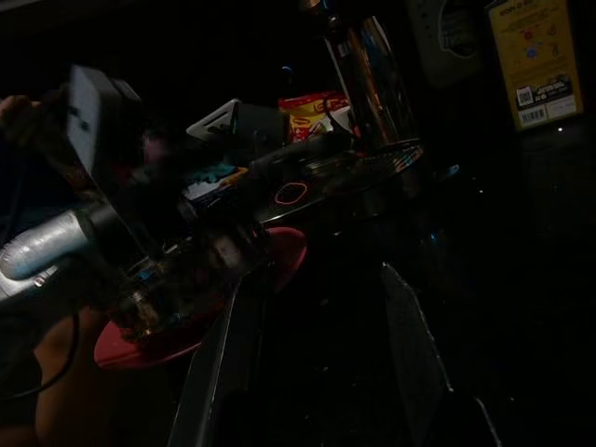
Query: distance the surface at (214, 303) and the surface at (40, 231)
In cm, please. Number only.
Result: 13.0
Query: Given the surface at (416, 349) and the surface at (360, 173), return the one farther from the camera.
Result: surface at (360, 173)
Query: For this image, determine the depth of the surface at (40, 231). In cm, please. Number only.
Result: 26.1
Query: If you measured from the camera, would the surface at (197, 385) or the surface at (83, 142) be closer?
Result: surface at (197, 385)
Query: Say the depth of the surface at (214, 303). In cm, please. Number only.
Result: 28.6
